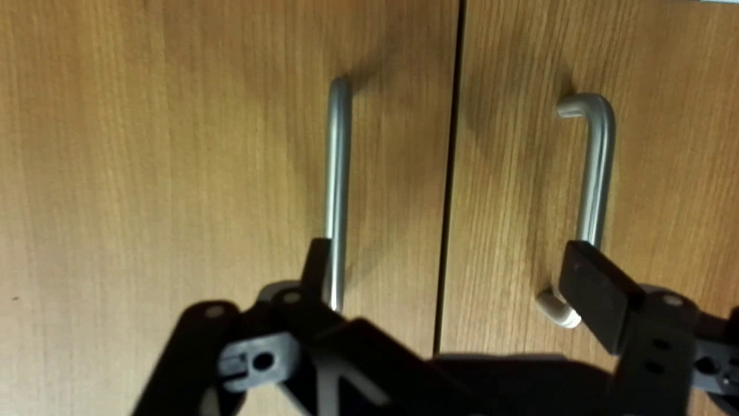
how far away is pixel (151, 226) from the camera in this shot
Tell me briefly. The depth is 19.9 centimetres.
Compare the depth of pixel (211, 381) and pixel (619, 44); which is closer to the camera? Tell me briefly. Looks like pixel (211, 381).
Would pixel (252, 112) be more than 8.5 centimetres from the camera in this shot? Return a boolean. true
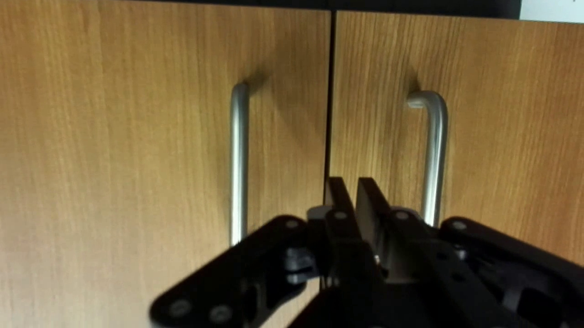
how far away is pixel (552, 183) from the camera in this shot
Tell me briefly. The depth is 22.1 centimetres.
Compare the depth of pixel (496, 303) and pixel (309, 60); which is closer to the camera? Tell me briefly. Looks like pixel (496, 303).
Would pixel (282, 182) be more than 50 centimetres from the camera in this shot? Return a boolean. false
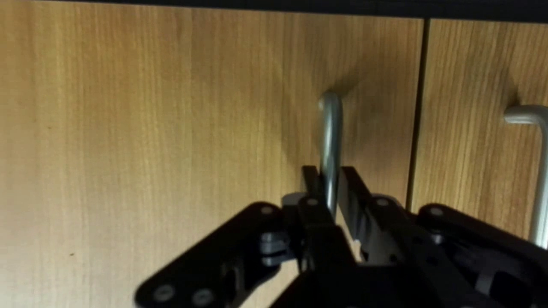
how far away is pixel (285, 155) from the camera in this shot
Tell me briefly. The depth is 18.6 centimetres.
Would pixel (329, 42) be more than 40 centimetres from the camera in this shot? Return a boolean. false
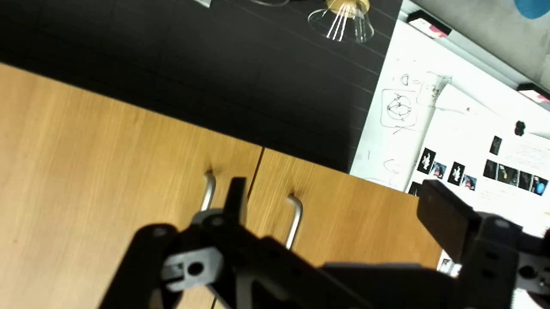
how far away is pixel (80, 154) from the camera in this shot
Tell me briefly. The depth is 29.9 centimetres.
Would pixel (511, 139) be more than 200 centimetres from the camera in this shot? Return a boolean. false
